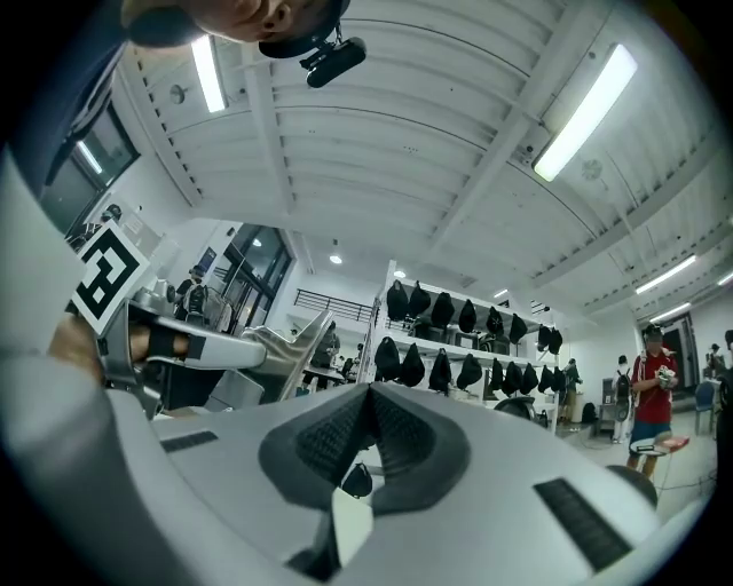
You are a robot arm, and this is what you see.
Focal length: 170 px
> Can you tell how far the point at (481, 345) is from the camera?
a) 1.36 meters
b) 2.83 meters
c) 0.31 meters
d) 0.65 meters
a)
> Distance between the point at (353, 356) and the point at (481, 345) please
a) 10.53 meters
b) 5.25 meters
b)
> Which would the camera see as farther away: the point at (353, 356) or the point at (262, 219)?
a) the point at (262, 219)
b) the point at (353, 356)
b)
> Between the point at (288, 180) and the point at (450, 327), what's the distance?
a) 4.18 meters
b) 2.33 meters
b)
> Quick one: the point at (369, 228) nearer the lens than the point at (450, 327)?
a) No
b) Yes
a)
> i need the depth for the point at (427, 332)
a) 2.39 meters
b) 1.31 meters
b)
